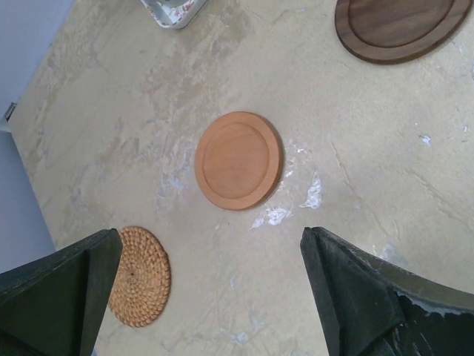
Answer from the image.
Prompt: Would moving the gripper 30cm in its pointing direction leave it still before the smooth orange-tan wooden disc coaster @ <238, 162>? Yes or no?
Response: no

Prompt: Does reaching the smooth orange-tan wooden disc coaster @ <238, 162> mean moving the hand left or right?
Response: From what I can see, right.

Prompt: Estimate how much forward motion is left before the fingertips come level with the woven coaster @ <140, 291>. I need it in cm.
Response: It's 6.1cm.

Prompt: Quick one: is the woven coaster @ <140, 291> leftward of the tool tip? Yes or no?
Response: yes

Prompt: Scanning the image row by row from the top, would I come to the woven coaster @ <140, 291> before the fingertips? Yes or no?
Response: No.

